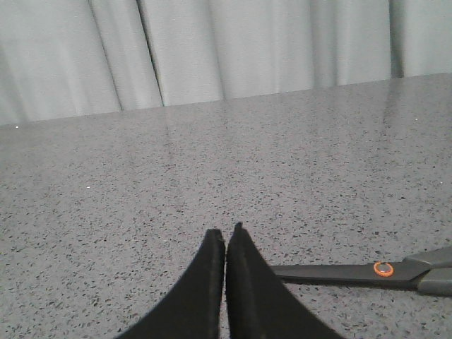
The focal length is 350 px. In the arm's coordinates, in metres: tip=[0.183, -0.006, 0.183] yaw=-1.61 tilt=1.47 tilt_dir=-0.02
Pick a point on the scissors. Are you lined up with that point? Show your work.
Scissors: at (424, 272)
Going straight down, the gripper lands: below the image
Gap right in the image ≈ 0.107 m
Gap up in the image ≈ 0.058 m
Image right, in the arm's axes = (cos(yaw), sin(yaw)) = (cos(-1.61), sin(-1.61)) = (-0.039, -0.999)
Image up, in the arm's axes = (-sin(yaw), cos(yaw)) = (0.999, -0.039)
Move = gap right × image right + gap up × image up = 0.107 × (-0.039, -0.999) + 0.058 × (0.999, -0.039) = (0.054, -0.109) m
Goal = tip + move = (0.183, -0.006) + (0.054, -0.109) = (0.237, -0.115) m
Distance to move = √(0.054² + (-0.109)²) = 0.122 m
Lined up (within 0.02 m)? 0.122 ≥ 0.02, so no
